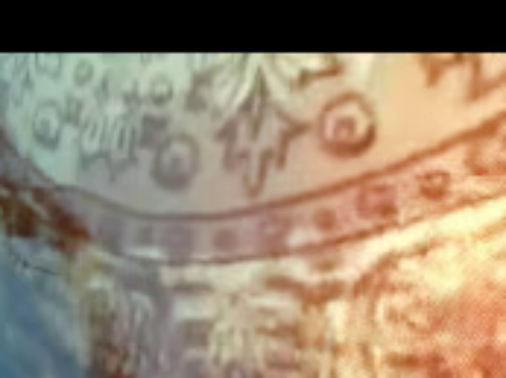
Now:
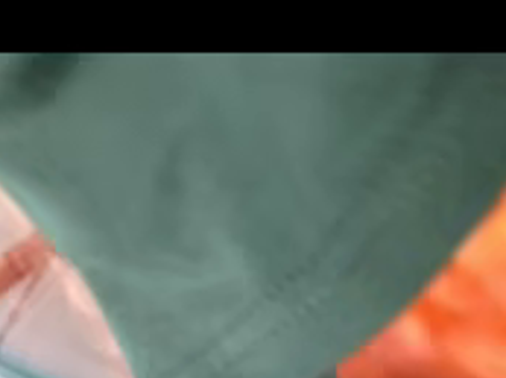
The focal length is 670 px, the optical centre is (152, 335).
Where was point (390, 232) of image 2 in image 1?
out of view
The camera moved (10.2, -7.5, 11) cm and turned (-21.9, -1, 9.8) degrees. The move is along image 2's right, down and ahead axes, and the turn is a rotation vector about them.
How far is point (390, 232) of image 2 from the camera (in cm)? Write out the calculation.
Same point in image 1: out of view, so can't triangulate
Depth ≈ 15.5 cm
